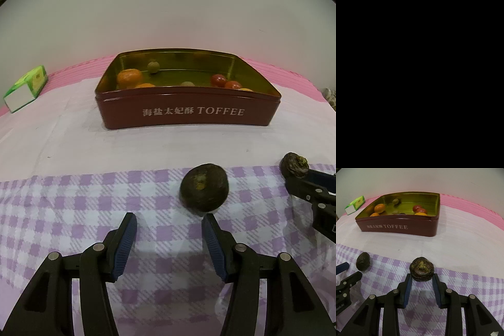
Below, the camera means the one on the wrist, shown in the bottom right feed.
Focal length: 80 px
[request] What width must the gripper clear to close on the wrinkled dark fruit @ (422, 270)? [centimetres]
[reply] Around 3.8 centimetres
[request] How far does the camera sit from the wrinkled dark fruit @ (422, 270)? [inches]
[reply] Around 4.4 inches
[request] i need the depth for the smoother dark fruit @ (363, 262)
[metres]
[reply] Around 0.115 metres
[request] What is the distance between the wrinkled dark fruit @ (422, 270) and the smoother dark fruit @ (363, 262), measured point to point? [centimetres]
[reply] Around 10.7 centimetres
